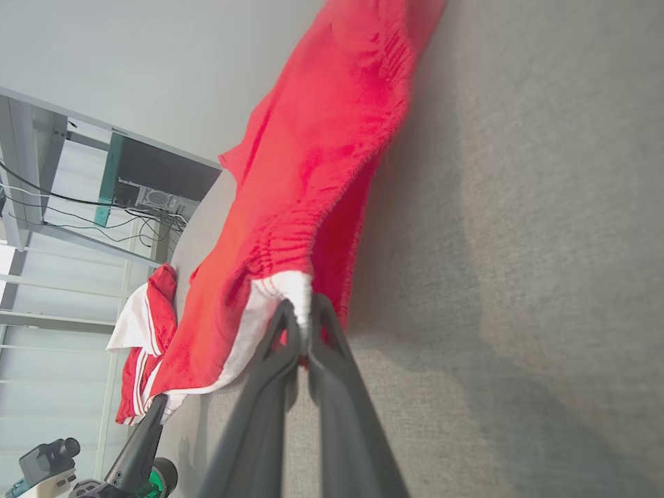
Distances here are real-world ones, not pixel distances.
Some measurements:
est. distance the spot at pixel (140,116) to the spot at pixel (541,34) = 69.5 cm
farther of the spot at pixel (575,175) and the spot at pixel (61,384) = the spot at pixel (61,384)
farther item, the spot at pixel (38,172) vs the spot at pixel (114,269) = the spot at pixel (114,269)
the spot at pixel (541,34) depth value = 14.1 cm
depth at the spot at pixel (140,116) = 63.0 cm
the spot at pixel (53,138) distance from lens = 93.1 cm
